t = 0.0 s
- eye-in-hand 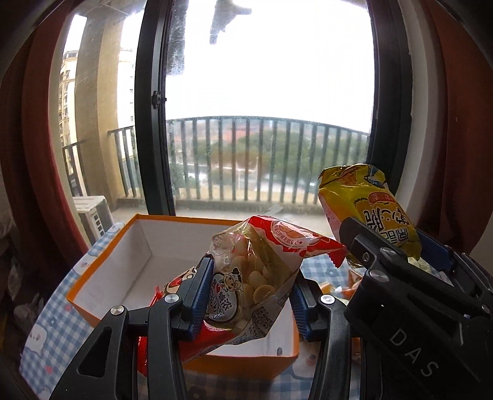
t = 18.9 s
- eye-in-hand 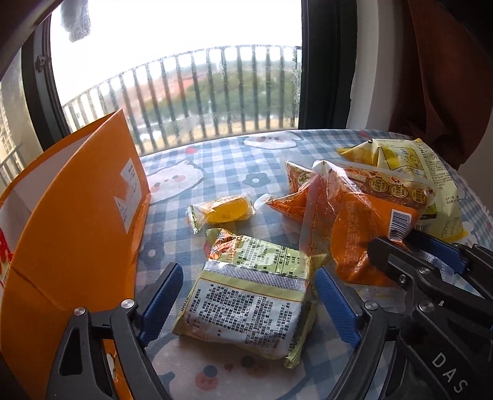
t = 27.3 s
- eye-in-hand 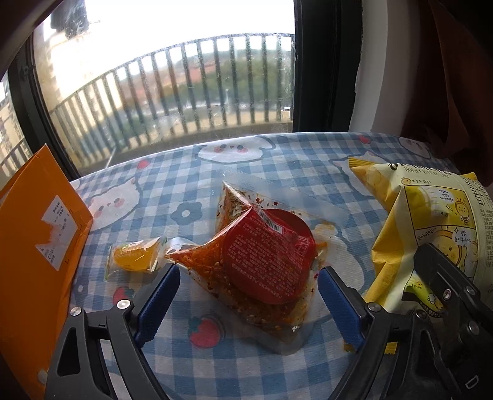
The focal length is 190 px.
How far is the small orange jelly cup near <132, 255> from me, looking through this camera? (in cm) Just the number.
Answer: 12.5
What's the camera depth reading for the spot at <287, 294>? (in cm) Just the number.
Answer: 11.2
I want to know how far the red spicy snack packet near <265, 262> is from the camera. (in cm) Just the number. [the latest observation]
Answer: 11.6
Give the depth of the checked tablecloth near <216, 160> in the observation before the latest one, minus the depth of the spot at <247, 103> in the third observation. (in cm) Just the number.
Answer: -15.0
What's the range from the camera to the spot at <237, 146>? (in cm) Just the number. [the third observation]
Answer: 24.5
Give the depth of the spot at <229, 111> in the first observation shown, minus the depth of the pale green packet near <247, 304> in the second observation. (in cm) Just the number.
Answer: 42.6
